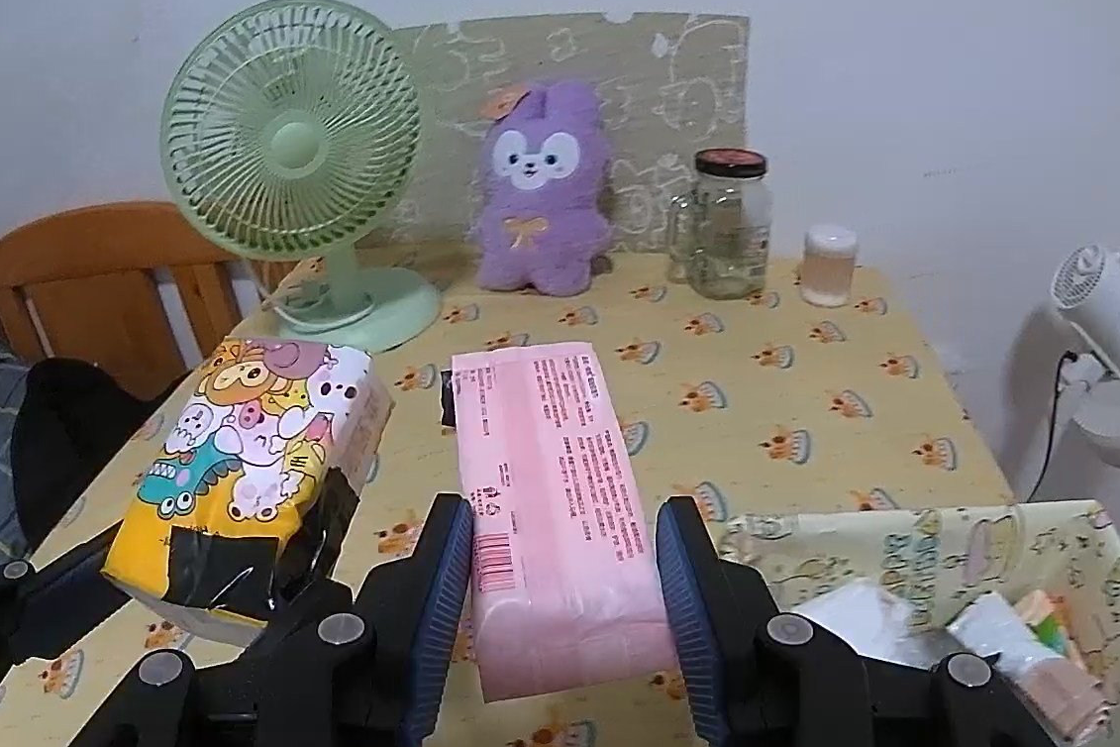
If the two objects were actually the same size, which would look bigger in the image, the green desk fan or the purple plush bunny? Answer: the green desk fan
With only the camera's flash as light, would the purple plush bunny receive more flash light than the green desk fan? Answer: no
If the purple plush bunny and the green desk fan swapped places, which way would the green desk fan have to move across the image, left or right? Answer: right
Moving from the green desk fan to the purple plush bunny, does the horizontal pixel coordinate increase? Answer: yes
